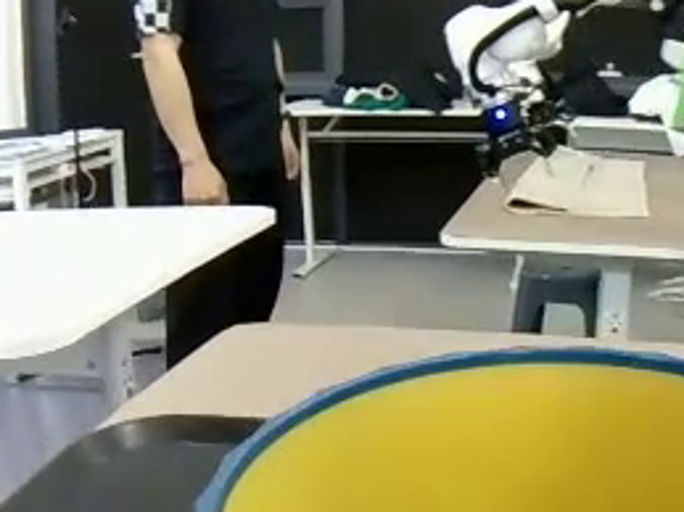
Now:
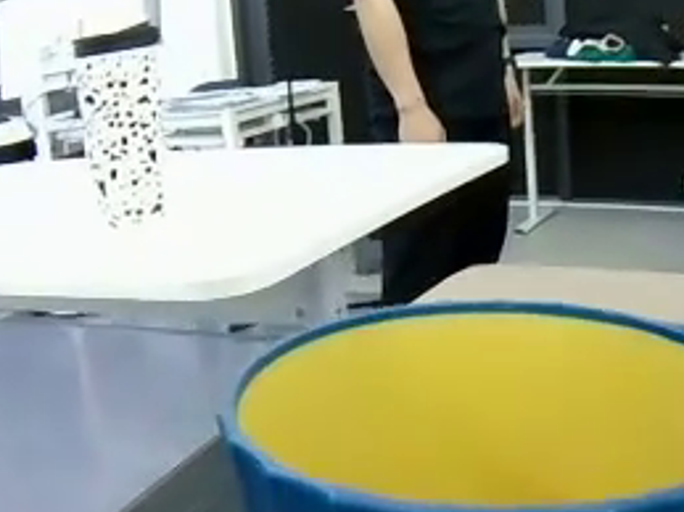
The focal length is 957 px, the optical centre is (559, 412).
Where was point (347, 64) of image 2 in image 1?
[131, 111]
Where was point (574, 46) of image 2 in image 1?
[350, 94]
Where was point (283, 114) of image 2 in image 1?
[70, 164]
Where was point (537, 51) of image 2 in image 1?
[315, 98]
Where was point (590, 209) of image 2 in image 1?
[365, 252]
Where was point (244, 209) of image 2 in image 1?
[46, 273]
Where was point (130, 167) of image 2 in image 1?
out of view
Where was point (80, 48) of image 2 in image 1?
out of view
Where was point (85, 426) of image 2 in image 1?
out of view
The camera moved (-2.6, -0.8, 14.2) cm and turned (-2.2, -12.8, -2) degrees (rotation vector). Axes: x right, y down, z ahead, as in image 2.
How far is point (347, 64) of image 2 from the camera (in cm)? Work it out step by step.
Match in image 1: (131, 111)
Lens distortion: too large to triangulate
Estimated depth ≈ 461.9 cm
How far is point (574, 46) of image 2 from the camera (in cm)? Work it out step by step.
Match in image 1: (350, 94)
Lens distortion: too large to triangulate
Estimated depth ≈ 378.9 cm
